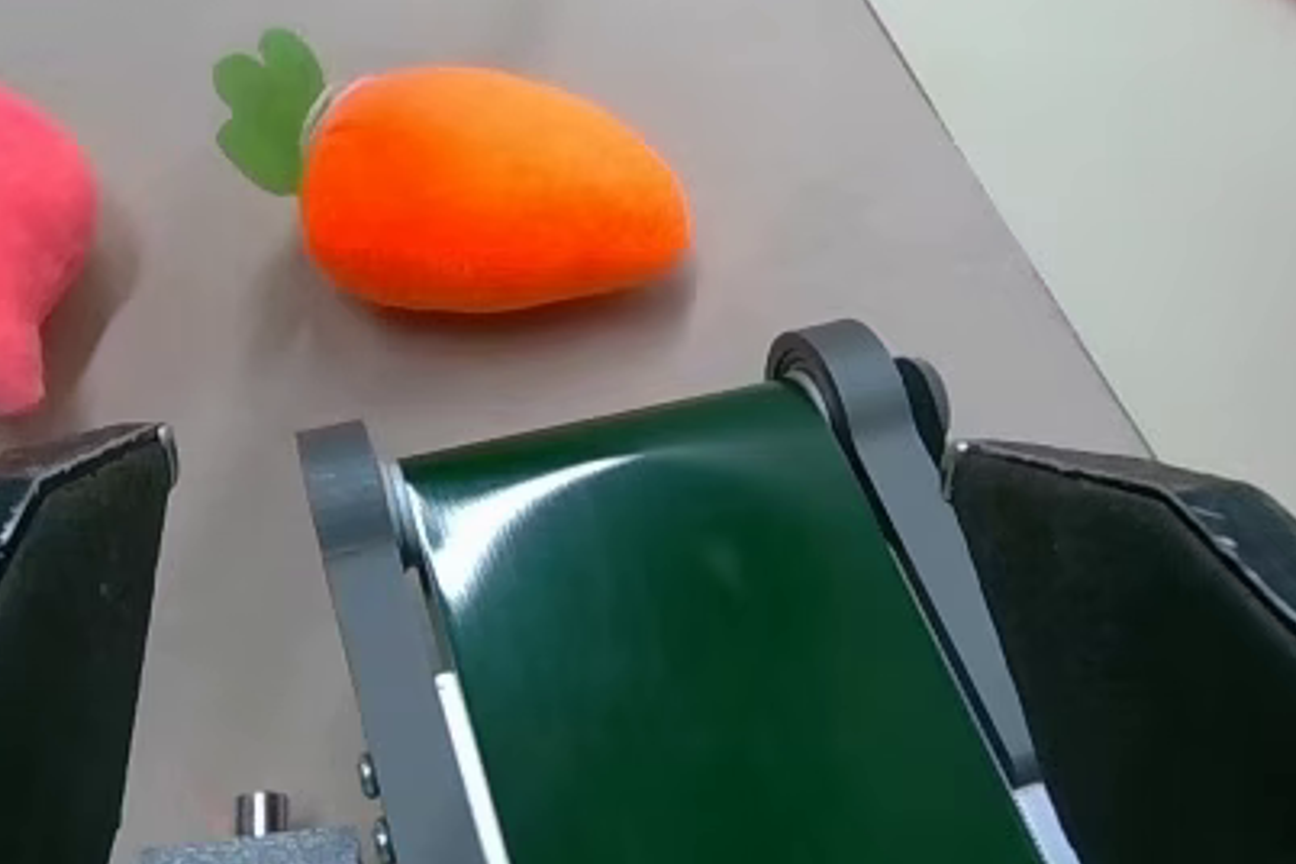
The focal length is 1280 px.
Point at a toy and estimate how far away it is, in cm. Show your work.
Location: (465, 191)
Opposite edges: (220, 147), (689, 234)
Apparent size = √((689 - 220)² + (234 - 147)²) = 477 px
Actual size ≈ 11.9 cm
Distance = focal length · actual size / apparent size = 1280 · 11.9 / 477 = 31.9 cm
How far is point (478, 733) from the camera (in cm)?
20.8
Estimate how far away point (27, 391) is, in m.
0.288
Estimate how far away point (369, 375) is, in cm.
31.7
